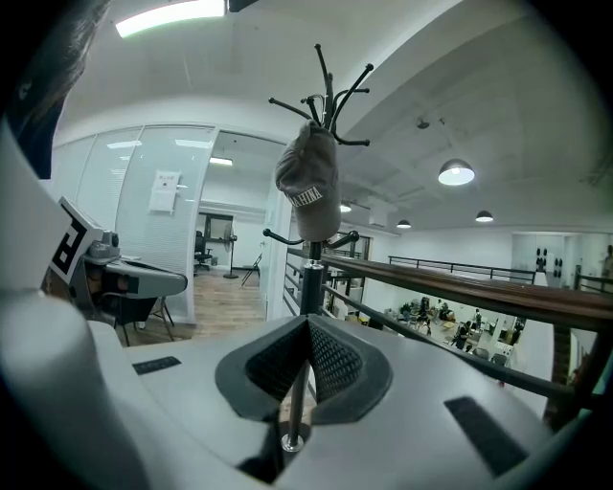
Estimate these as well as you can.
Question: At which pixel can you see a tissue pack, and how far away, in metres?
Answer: not in the image

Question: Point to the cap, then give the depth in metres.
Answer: x=312, y=187, 0.27 m

